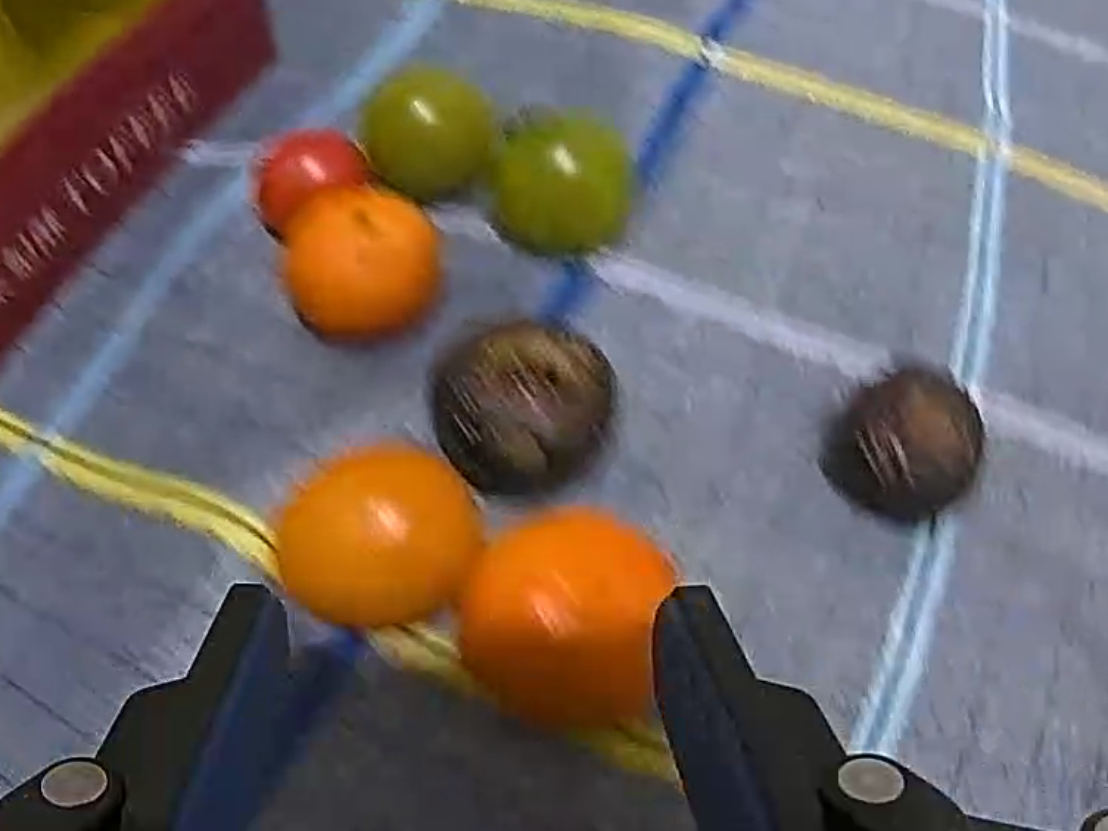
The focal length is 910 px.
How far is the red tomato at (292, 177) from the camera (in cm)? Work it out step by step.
True size ≈ 3.0 cm
Edge pixels: (255, 202), (352, 140)
Size in pixels = sqrt((352 - 255)^2 + (202 - 140)^2) = 115 px
Depth = focal length * true size / size in pixels = 910 * 3.0 / 115 = 23.7 cm
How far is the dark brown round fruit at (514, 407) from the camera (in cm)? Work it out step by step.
True size ≈ 3.8 cm
Edge pixels: (430, 407), (615, 407)
Size in pixels = 615 - 430 = 185 px
Depth = focal length * true size / size in pixels = 910 * 3.8 / 185 = 18.7 cm
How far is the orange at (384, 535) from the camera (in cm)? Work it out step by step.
True size ≈ 3.9 cm
Edge pixels: (275, 562), (478, 512)
Size in pixels = sqrt((478 - 275)^2 + (562 - 512)^2) = 209 px
Depth = focal length * true size / size in pixels = 910 * 3.9 / 209 = 17.0 cm
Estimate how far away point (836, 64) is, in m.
0.29
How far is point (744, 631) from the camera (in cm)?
17.0
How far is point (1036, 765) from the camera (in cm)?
14.4
